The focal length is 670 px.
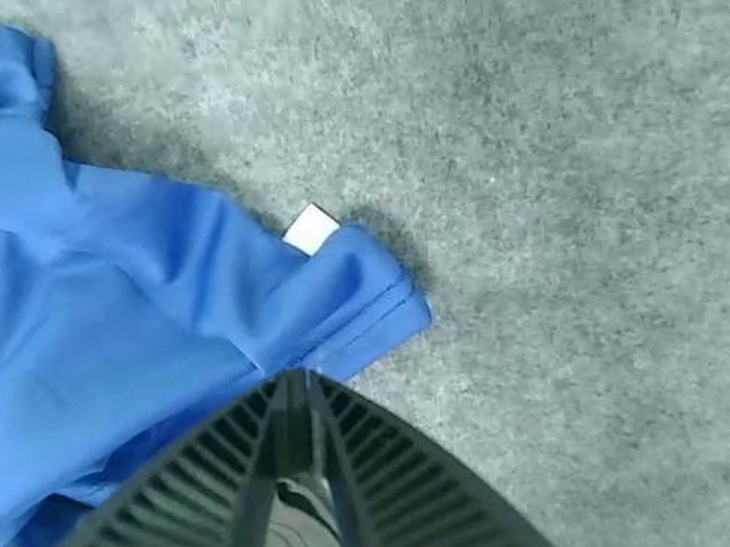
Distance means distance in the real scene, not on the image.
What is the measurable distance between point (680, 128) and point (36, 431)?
22.7 centimetres

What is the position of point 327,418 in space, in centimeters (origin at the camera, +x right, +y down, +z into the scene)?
(-0.6, 2.5, 11.6)

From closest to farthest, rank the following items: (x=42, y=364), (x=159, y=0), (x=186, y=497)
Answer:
1. (x=186, y=497)
2. (x=42, y=364)
3. (x=159, y=0)

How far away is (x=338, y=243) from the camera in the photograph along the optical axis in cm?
22.1

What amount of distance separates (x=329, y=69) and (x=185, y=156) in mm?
59

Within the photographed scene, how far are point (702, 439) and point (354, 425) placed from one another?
0.180m

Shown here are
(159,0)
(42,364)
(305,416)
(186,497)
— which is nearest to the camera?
(186,497)

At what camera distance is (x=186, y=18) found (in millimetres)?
229

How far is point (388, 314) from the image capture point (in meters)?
0.228

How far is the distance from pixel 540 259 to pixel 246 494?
0.166 m

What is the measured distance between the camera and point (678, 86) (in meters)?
0.228

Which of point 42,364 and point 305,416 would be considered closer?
point 305,416

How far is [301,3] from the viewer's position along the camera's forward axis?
0.746 feet

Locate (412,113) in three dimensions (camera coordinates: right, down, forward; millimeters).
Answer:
(16, -55, 232)

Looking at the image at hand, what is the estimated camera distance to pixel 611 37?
227 millimetres

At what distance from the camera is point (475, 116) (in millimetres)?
231

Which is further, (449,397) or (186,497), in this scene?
(449,397)

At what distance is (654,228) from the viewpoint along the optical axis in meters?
0.235

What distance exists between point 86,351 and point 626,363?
0.184 m

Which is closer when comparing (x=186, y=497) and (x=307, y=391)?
(x=186, y=497)

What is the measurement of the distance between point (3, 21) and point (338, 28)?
4.57 inches

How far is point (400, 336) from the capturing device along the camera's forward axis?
23.2 cm

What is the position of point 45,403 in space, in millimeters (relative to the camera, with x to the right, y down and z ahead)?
(-96, 39, 200)
